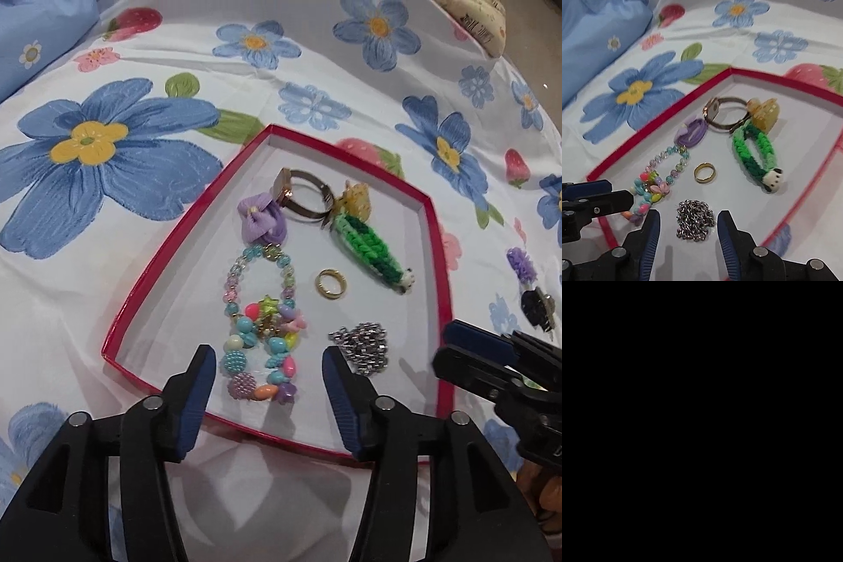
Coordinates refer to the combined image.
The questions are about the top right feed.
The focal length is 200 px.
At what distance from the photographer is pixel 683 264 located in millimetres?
138

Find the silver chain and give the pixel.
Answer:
(694, 224)

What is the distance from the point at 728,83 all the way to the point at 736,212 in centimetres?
21.9

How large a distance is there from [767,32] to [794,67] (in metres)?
0.127

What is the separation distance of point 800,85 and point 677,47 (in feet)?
1.073

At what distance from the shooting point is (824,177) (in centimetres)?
15.7

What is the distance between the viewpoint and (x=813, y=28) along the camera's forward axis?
308mm

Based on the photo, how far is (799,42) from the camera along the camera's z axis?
0.308 m

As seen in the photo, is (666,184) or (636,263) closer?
(636,263)

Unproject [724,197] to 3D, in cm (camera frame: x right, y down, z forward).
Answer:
(2.1, 5.3, 17.7)

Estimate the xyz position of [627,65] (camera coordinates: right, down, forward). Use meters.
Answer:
(-0.200, -0.213, 0.486)

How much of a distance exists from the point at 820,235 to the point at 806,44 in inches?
12.90

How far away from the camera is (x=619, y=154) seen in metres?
0.247

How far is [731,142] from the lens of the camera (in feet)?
0.737

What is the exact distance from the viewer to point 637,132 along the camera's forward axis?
0.256m

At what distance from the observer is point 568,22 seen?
0.519m

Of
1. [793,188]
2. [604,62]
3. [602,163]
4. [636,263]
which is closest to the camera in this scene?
[636,263]

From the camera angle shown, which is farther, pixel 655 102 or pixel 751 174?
pixel 655 102
